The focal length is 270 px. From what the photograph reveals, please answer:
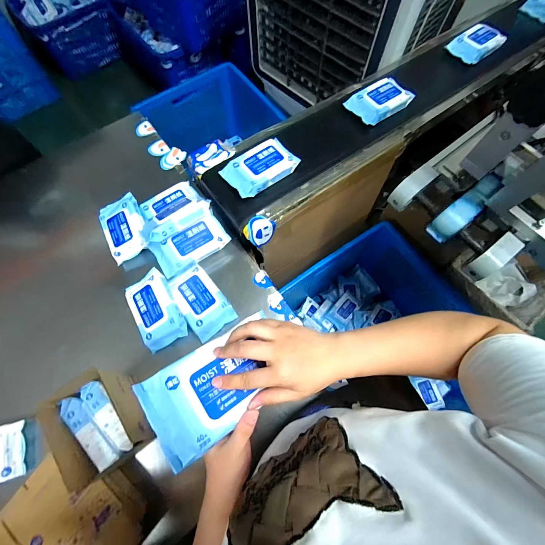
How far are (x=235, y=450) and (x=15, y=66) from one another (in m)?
2.209

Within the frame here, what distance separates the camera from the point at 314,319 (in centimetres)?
128.2

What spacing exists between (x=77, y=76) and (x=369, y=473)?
2.464 m

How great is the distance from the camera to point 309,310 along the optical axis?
1295 mm

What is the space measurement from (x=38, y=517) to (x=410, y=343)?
720mm

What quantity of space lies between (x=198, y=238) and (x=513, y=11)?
4.800ft

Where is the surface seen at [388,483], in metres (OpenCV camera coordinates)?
(0.089, 0.161, 0.208)

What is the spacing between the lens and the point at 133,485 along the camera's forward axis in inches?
22.00

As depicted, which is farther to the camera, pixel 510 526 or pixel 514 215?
pixel 514 215

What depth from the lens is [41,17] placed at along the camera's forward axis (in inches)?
63.34

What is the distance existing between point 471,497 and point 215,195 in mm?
707

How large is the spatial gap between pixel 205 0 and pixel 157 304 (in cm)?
153.1

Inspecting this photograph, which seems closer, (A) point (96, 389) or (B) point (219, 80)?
(A) point (96, 389)

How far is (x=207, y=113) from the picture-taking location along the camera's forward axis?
1498 millimetres

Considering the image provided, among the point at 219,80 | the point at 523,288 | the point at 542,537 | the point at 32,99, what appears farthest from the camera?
the point at 32,99

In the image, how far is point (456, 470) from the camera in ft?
0.636

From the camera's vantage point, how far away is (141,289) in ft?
2.178

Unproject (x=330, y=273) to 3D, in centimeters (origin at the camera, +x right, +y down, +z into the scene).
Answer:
(27.9, 0.6, 130.9)

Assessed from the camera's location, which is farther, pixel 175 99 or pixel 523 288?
pixel 175 99

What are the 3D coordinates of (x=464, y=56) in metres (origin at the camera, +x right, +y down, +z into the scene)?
(0.596, -0.668, 0.843)

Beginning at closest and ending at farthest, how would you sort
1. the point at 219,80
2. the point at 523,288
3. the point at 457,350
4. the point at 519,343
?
the point at 519,343 → the point at 457,350 → the point at 523,288 → the point at 219,80

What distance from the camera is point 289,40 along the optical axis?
1100 millimetres

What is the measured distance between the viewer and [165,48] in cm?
159.1
